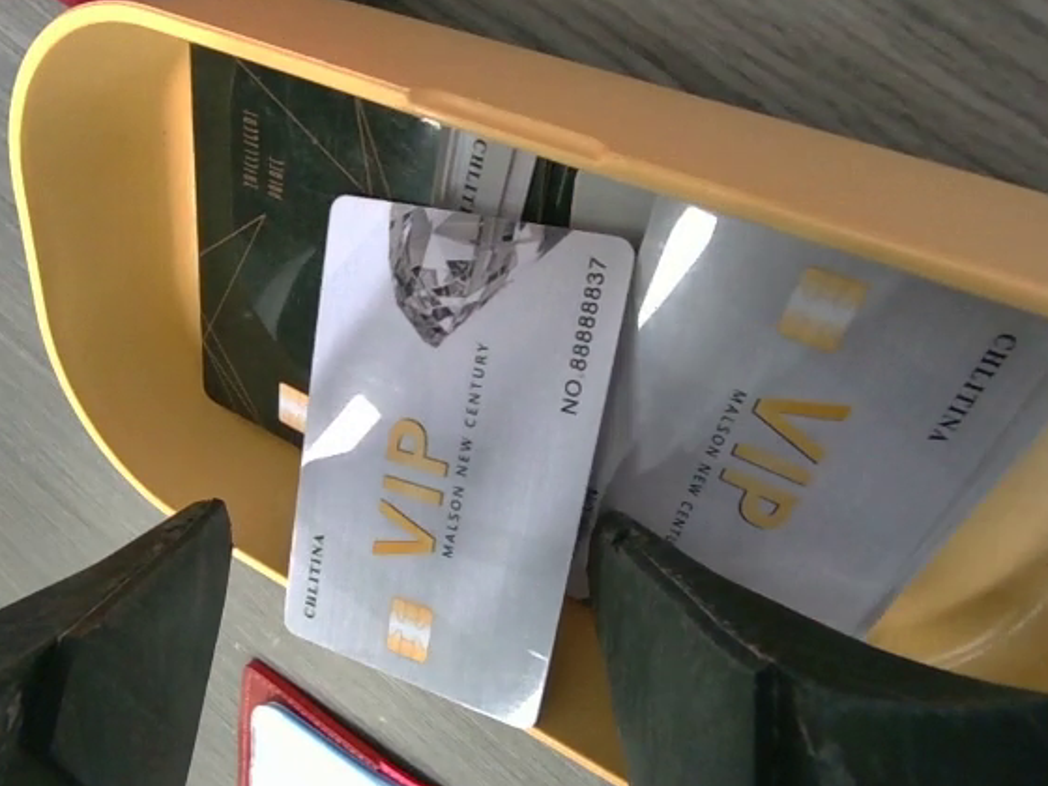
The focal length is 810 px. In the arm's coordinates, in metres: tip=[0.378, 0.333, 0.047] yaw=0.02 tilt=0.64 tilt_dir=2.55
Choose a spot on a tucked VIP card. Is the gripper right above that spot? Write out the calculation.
Tucked VIP card: at (474, 302)
Going straight down, the gripper lands at: (406, 521)
Offset right in the image ≈ 0.008 m
Offset up in the image ≈ 0.041 m
Image right, in the arm's axes = (cos(yaw), sin(yaw)) = (cos(0.02), sin(0.02)) = (1.000, 0.020)
Image up, in the arm's axes = (-sin(yaw), cos(yaw)) = (-0.020, 1.000)
Move = offset right · image right + offset up · image up = 0.008 · (1.000, 0.020) + 0.041 · (-0.020, 1.000) = (0.007, 0.041) m
New position = tip + move = (0.378, 0.333) + (0.007, 0.041) = (0.385, 0.374) m
Length of the move = √(0.007² + 0.041²) = 0.042 m
Lined up (within 0.02 m)? 0.042 ≥ 0.02, so no
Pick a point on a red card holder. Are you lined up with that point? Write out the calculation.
Red card holder: at (264, 685)
Going straight down, the gripper lands at: (406, 521)
Offset right in the image ≈ -0.081 m
Offset up in the image ≈ -0.125 m
Image right, in the arm's axes = (cos(yaw), sin(yaw)) = (cos(0.02), sin(0.02)) = (1.000, 0.020)
Image up, in the arm's axes = (-sin(yaw), cos(yaw)) = (-0.020, 1.000)
Move = offset right · image right + offset up · image up = -0.081 · (1.000, 0.020) + (-0.125) · (-0.020, 1.000) = (-0.079, -0.127) m
New position = tip + move = (0.378, 0.333) + (-0.079, -0.127) = (0.299, 0.206) m
Length of the move = √((-0.079)² + (-0.127)²) = 0.150 m
Lined up (within 0.02 m)? 0.150 ≥ 0.02, so no
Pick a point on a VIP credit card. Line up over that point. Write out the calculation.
VIP credit card: at (837, 393)
Going straight down, the gripper lands at: (406, 521)
Offset right in the image ≈ 0.064 m
Offset up in the image ≈ 0.036 m
Image right, in the arm's axes = (cos(yaw), sin(yaw)) = (cos(0.02), sin(0.02)) = (1.000, 0.020)
Image up, in the arm's axes = (-sin(yaw), cos(yaw)) = (-0.020, 1.000)
Move = offset right · image right + offset up · image up = 0.064 · (1.000, 0.020) + 0.036 · (-0.020, 1.000) = (0.063, 0.037) m
New position = tip + move = (0.378, 0.333) + (0.063, 0.037) = (0.441, 0.370) m
Length of the move = √(0.063² + 0.037²) = 0.073 m
Lined up before moving (within 0.02 m)? 0.073 ≥ 0.02, so no
